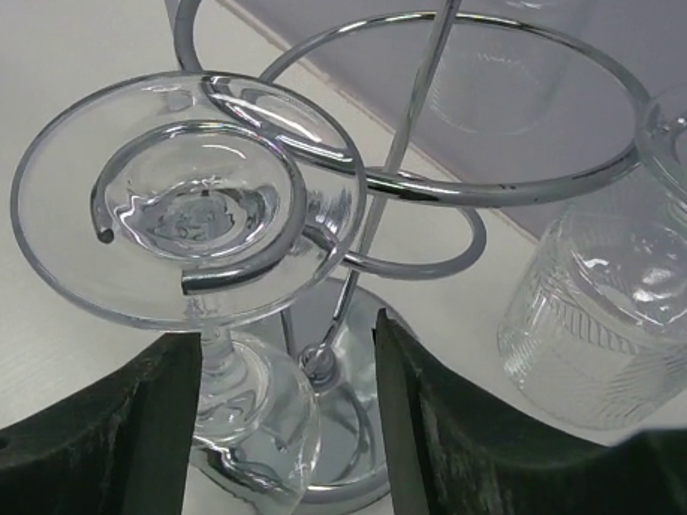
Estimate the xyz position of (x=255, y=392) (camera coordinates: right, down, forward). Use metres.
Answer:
(-0.030, 0.046, 0.197)

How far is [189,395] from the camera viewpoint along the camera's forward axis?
5.21 inches

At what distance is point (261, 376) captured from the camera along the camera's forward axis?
0.651 ft

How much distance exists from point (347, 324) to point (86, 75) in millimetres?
318

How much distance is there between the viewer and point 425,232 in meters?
0.445

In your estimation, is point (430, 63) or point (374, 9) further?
point (374, 9)

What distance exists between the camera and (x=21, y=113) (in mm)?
450

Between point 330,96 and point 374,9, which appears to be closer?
point 374,9

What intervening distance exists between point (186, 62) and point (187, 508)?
0.232 meters

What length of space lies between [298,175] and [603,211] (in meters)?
0.096

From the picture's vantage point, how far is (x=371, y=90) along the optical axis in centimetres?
52.3

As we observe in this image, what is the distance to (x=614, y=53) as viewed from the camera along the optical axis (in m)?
0.358

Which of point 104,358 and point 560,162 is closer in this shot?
point 104,358

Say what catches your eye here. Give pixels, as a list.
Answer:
- ribbed glass (629,270)

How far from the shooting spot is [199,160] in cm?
13.0

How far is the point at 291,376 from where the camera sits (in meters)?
0.217

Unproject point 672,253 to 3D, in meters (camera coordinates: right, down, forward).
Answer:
(0.087, -0.001, 0.160)

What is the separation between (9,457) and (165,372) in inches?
1.74
